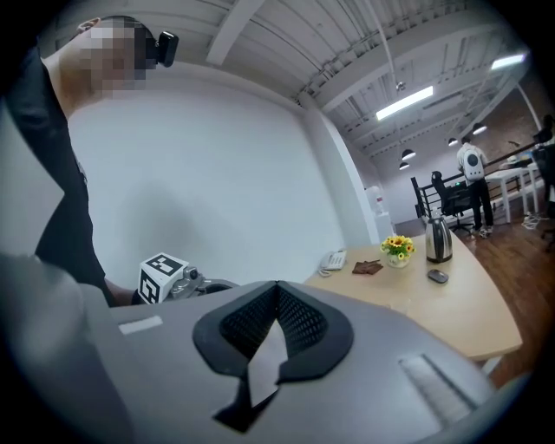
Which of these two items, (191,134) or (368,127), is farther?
(368,127)

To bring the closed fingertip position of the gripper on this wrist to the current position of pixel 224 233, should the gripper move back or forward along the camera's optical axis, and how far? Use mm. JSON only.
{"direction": "forward", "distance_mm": 523}

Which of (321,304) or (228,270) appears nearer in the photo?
(321,304)

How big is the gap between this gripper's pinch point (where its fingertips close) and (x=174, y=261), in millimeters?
206

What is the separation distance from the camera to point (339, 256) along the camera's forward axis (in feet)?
3.156

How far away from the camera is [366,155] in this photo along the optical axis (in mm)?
4050

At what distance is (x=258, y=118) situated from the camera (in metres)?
1.020

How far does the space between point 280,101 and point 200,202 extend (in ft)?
5.108

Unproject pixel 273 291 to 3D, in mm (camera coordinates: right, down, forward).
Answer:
(-4, 59, 97)

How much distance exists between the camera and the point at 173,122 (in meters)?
0.547

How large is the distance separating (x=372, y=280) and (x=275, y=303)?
2.417ft

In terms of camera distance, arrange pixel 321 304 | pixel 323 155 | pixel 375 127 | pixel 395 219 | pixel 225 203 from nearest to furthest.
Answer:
1. pixel 321 304
2. pixel 225 203
3. pixel 323 155
4. pixel 375 127
5. pixel 395 219

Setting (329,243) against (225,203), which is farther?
(329,243)

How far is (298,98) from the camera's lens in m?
1.544

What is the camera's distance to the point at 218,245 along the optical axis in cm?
59.8

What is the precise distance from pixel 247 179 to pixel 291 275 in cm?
68.6

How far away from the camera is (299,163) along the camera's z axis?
3.973 feet

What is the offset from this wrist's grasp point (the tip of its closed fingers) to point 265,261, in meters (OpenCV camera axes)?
(-0.068, 0.196, 0.632)

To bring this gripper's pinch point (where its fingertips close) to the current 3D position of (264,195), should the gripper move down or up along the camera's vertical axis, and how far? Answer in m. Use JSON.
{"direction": "up", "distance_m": 0.206}

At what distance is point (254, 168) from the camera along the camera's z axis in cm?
85.1

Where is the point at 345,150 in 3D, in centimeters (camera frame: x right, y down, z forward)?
(95.4, -97.5, 162.2)

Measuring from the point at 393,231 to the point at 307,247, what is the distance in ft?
5.669

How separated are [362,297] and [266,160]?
103.7 centimetres

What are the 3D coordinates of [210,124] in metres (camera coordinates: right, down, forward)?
(-0.456, -0.631, 0.703)

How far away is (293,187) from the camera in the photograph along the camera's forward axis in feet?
3.475

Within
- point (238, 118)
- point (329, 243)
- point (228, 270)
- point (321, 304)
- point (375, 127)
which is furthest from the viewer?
point (375, 127)

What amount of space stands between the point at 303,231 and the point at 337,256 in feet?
1.124
